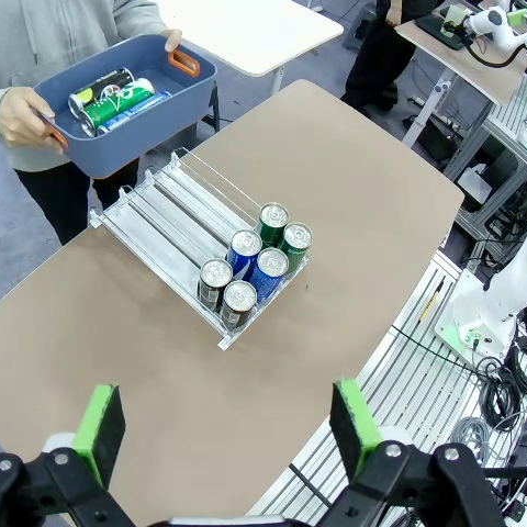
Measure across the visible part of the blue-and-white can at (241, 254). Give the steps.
Physical size ≈ 4.8 cm
Opposite edges: (228, 250), (256, 259)
Apparent size = √((256 − 228)² + (259 − 250)²) = 29 px
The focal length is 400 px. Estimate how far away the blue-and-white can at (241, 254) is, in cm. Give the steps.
Distance = focal length × physical size ÷ apparent size = 400 × 4.8 ÷ 29 = 66.2 cm
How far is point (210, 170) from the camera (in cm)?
87.8
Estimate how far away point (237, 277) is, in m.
0.70
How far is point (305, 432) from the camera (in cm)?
64.8
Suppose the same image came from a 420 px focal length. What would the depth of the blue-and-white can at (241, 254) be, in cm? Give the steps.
Distance = focal length × physical size ÷ apparent size = 420 × 4.8 ÷ 29 = 69.5 cm
